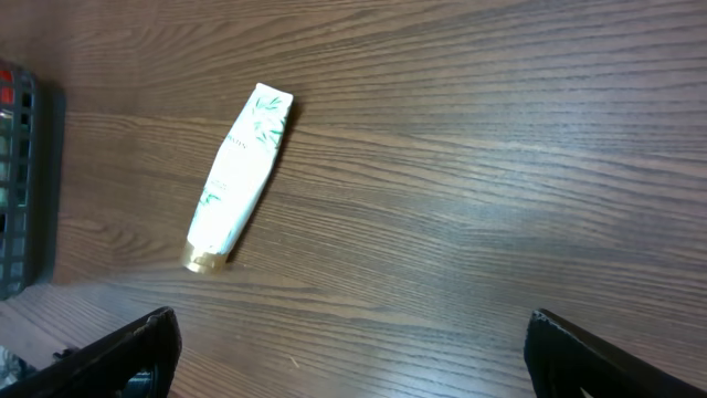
To get my fingers lined up with the tube, which way and how far do I move sideways?
a: left: 12 cm b: right: 12 cm
a
Along the approach vector, what's the offset from the TCP to the tube?
a: 53 cm b: 15 cm c: 8 cm d: 28 cm
d
